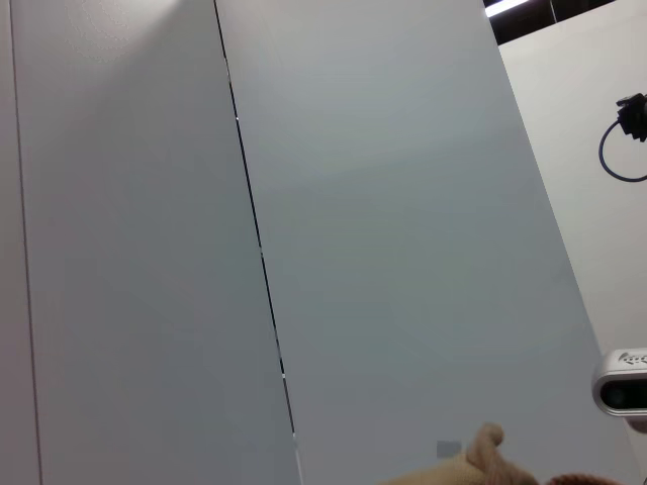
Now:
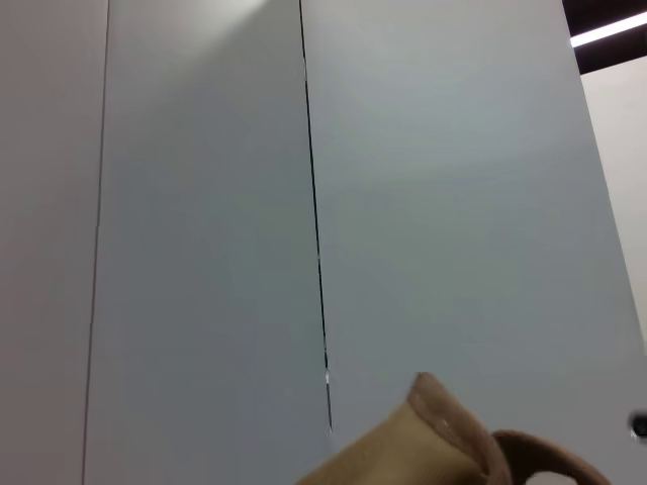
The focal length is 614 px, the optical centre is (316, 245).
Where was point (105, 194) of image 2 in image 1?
[33, 223]
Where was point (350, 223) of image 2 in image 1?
[291, 224]
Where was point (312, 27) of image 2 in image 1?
[232, 25]
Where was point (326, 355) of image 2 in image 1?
[279, 359]
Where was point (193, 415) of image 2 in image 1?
[152, 444]
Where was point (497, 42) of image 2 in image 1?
[420, 32]
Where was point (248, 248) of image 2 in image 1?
[190, 261]
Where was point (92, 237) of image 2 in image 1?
[24, 272]
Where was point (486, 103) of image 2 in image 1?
[414, 94]
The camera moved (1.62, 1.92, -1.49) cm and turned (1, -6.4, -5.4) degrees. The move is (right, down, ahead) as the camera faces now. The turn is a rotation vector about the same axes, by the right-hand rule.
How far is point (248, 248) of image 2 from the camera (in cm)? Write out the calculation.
In image 1: (190, 261)
Lens distortion: small
Without the rotation = (190, 261) rotated by (-1, 6.4, 5.4) degrees = (259, 263)
Shift in y = 263 - 248 = 15 px
Pixels from centre = 263 - 245 = 18 px
Depth = (focal length * move down - pixels from centre * move ahead) / shift = (614 * 1.92 - 18 * (-1.49)) / 15 = (1178.88 - (-26.82)) / 15 = 1205.7 / 15 = 80.4 cm
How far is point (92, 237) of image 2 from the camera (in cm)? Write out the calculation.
In image 1: (24, 272)
Lens distortion: small
Without the rotation = (24, 272) rotated by (-1, 6.4, 5.4) degrees = (102, 258)
Shift in y = 258 - 237 = 21 px
Pixels from centre = 258 - 245 = 13 px
Depth = (focal length * move down - pixels from centre * move ahead) / shift = (614 * 1.92 - 13 * (-1.49)) / 21 = (1178.88 - (-19.37)) / 21 = 1198.25 / 21 = 57.1 cm
